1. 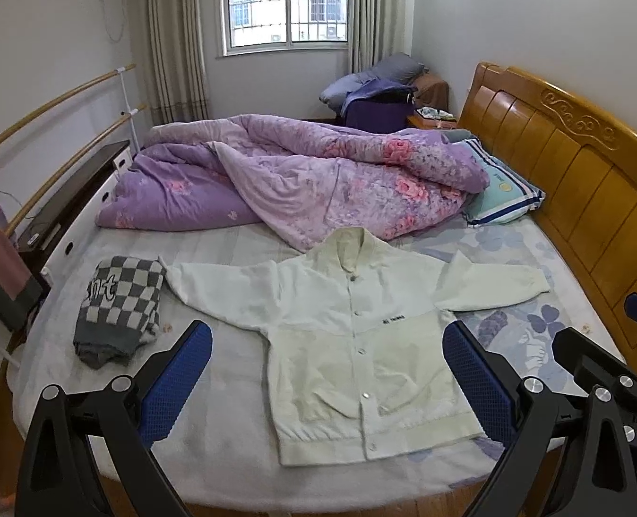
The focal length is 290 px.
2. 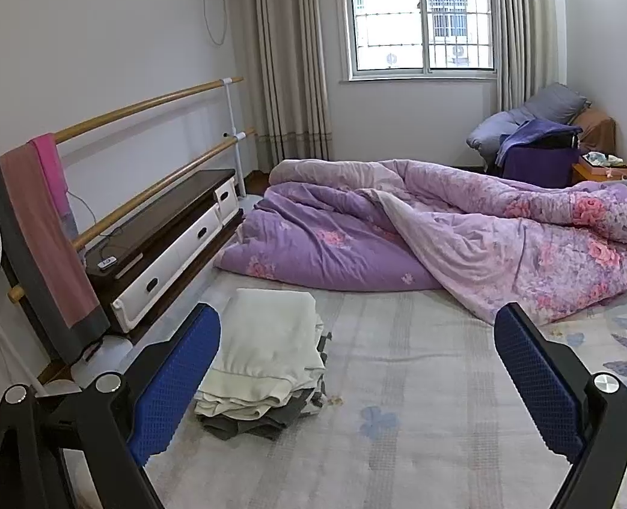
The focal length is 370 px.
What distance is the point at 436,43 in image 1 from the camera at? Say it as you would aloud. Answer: One hundred ninety-nine centimetres
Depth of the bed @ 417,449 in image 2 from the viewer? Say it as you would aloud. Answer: Sixty-nine centimetres
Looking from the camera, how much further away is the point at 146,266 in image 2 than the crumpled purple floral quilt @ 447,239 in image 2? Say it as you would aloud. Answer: Seventy-seven centimetres
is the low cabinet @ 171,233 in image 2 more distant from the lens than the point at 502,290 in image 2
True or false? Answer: True
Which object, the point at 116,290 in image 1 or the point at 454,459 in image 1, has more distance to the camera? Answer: The point at 116,290 in image 1
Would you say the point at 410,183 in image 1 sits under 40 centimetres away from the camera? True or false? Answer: False
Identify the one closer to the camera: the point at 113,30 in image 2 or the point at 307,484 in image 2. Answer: The point at 307,484 in image 2
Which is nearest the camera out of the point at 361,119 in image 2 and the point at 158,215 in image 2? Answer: The point at 158,215 in image 2
